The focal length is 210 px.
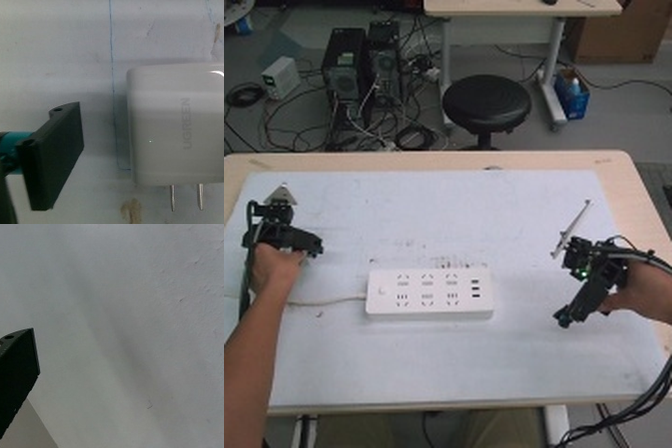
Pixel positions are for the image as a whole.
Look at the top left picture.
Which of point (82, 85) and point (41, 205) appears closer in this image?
point (41, 205)

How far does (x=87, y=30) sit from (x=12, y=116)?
62 mm

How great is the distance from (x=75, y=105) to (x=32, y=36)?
1.85 inches

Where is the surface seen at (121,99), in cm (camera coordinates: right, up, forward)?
(0.5, 0.7, 11.3)

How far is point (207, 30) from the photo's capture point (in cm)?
10.5

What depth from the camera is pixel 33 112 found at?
12.2 cm

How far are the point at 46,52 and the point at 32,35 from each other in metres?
0.013

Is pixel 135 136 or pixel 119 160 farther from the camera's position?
pixel 119 160

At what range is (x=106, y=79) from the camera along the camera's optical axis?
11.5 centimetres

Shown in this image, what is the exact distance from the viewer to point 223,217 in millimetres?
101

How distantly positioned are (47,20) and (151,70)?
72 mm

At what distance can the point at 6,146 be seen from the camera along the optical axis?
80mm

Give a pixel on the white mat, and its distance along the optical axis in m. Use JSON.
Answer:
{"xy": [26, 49], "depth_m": 0.124}

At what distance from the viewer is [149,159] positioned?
0.271ft

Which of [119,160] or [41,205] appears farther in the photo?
[119,160]

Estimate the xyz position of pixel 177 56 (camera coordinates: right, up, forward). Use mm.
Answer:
(35, 30, 108)

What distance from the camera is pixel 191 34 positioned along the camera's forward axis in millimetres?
107

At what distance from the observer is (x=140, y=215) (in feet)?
0.359
